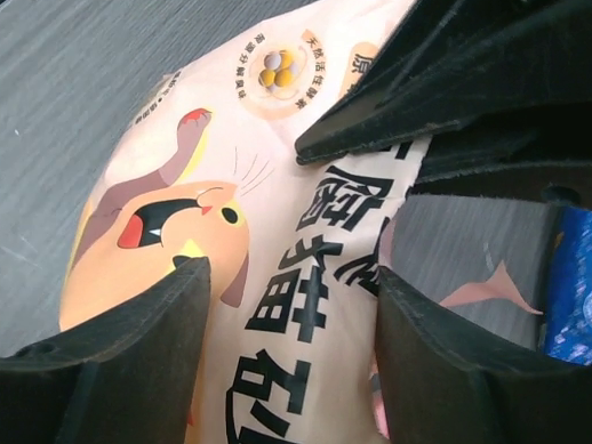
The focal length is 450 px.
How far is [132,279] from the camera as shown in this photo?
0.150 m

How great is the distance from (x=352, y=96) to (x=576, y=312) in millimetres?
283

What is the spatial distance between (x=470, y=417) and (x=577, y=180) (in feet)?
0.230

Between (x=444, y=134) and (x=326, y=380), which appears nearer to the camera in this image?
(x=326, y=380)

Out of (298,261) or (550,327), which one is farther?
(550,327)

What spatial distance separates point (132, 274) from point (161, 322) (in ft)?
0.191

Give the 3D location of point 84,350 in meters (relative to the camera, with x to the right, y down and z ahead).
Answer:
(-0.037, 0.023, 0.078)

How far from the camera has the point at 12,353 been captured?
9.01 inches

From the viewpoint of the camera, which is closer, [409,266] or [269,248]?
[269,248]

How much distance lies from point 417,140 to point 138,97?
21.3 centimetres

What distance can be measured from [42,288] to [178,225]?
0.131 m

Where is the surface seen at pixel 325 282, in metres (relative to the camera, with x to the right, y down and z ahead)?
(0.007, 0.016, 0.116)

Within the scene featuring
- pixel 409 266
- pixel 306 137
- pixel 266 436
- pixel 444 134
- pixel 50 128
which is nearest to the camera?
pixel 266 436

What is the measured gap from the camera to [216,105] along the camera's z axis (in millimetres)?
181

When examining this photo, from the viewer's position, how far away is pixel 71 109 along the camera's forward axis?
0.268m

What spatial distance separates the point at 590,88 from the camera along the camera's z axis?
8.4 cm

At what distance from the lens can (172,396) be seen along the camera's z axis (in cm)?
10.8

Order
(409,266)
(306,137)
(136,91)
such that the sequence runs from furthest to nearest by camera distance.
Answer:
1. (409,266)
2. (136,91)
3. (306,137)

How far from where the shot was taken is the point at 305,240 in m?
0.127

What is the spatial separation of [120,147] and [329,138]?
0.102 meters

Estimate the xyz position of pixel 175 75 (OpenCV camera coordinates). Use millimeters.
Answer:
(-54, -65, 198)

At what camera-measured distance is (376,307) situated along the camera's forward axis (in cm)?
12.9

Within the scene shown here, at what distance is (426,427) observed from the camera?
8.5 cm
